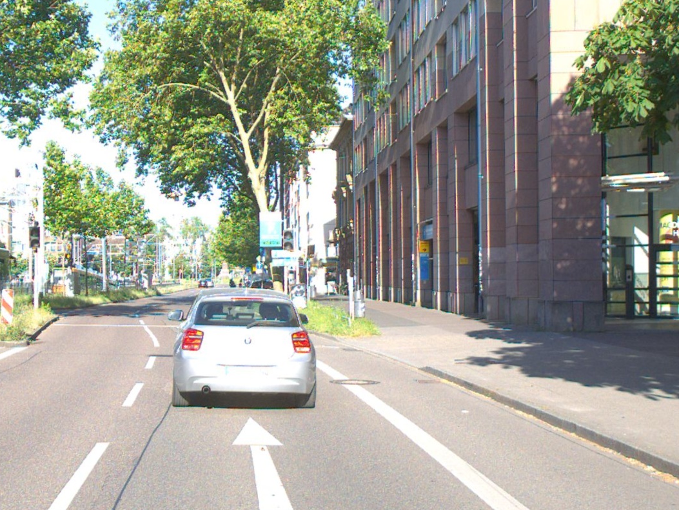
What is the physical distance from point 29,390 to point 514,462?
25.8 ft

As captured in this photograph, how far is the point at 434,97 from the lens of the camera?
4420cm

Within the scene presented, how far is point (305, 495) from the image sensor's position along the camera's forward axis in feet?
24.6

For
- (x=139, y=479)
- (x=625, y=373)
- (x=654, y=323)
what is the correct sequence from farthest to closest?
(x=654, y=323), (x=625, y=373), (x=139, y=479)

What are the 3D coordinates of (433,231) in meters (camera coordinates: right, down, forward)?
(3.99, -0.94, 44.66)

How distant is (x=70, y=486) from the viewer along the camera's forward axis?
760 centimetres

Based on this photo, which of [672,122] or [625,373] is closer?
[625,373]

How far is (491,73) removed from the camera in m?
34.4

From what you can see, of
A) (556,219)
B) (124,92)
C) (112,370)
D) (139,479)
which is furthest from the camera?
(124,92)

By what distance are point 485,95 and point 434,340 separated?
450 inches

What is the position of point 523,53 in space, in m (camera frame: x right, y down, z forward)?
(5.32, -5.55, 30.69)

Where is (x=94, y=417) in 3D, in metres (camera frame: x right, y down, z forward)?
(-2.72, 1.72, 11.43)

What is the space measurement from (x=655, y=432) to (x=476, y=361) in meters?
9.78

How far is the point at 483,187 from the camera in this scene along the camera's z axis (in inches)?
1374

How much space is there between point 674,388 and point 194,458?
24.5 feet

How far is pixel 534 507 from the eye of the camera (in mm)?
7304

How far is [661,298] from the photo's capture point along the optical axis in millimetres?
35350

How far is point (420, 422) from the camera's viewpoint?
1164 centimetres

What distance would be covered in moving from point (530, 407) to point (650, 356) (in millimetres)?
6891

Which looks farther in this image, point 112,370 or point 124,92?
point 124,92

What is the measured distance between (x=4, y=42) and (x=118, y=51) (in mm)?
21920

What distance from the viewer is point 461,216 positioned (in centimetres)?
3997

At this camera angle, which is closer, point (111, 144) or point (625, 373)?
point (625, 373)
